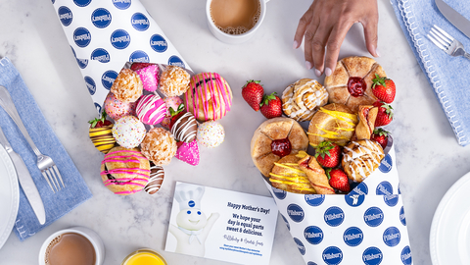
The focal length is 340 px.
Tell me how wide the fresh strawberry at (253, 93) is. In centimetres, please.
3.1 centimetres

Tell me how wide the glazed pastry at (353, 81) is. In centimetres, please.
8.5 centimetres

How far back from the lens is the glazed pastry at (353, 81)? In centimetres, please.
48.0 centimetres

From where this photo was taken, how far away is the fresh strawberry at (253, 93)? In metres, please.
0.483 metres

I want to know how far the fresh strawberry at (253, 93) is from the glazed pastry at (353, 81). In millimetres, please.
145 millimetres

